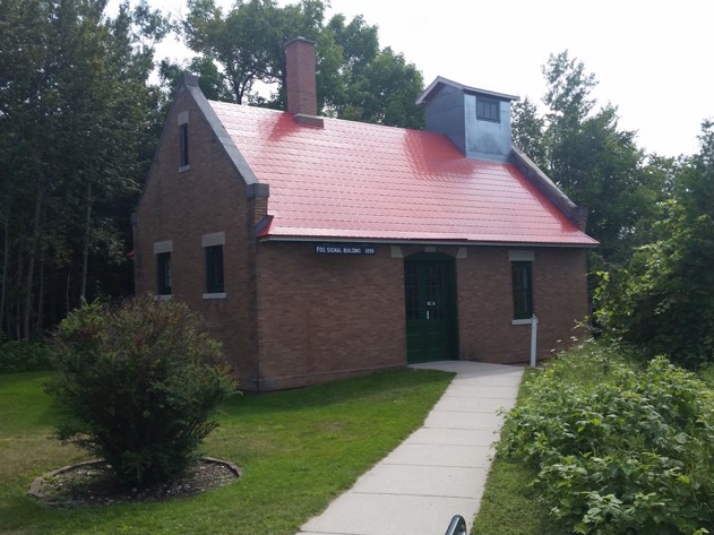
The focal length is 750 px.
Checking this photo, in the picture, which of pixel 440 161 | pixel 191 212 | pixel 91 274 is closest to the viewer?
pixel 191 212

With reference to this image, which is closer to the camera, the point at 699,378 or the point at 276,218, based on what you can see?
the point at 699,378

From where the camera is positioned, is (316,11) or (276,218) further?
(316,11)

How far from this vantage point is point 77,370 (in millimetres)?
7730

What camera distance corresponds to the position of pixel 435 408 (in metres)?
12.1

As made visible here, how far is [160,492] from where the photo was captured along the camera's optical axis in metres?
7.93

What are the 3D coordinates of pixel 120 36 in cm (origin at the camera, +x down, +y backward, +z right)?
(-977, -3193, -1001)

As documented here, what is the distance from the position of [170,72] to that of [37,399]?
25.2 meters

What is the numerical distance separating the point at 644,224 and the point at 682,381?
2417 centimetres

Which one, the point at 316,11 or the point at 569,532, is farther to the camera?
the point at 316,11

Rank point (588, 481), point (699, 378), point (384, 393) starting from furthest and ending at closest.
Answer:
point (384, 393)
point (699, 378)
point (588, 481)

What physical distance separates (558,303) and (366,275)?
6.86 metres

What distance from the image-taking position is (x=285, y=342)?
15555 millimetres

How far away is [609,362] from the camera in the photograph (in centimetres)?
1114

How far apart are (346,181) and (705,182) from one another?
837cm

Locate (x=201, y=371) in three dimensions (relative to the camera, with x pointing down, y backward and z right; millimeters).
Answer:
(1134, -8212, -1689)

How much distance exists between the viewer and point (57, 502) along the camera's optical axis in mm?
7641

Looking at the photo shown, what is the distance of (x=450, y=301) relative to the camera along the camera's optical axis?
60.8 feet

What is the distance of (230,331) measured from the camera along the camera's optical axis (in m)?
16.4

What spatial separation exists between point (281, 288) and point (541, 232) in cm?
840

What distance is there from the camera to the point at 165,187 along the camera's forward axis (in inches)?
777

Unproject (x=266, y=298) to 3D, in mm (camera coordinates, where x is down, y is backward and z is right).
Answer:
(621, -15322, -1841)

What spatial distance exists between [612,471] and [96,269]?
28031 millimetres
